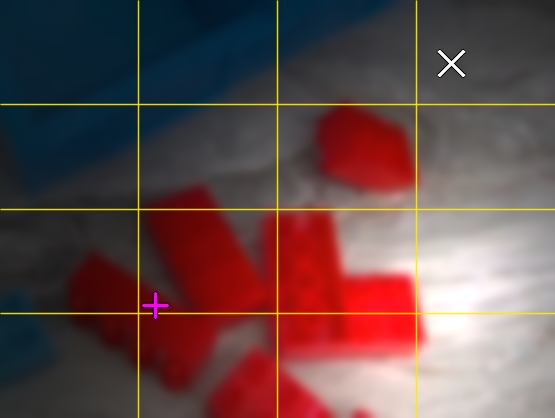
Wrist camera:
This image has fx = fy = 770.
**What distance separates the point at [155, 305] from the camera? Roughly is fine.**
Approx. 313 millimeters.

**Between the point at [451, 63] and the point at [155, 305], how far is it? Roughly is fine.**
Approx. 230 millimeters.

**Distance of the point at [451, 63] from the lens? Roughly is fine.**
Approx. 442 millimeters.

